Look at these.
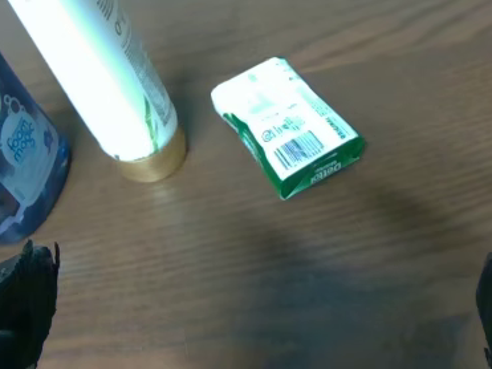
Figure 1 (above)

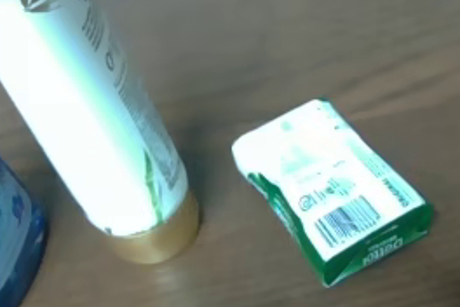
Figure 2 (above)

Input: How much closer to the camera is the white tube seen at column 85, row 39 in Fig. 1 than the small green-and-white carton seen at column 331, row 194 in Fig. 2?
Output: 5.4 cm.
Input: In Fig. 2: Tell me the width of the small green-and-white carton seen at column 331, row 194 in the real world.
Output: About 5.3 cm.
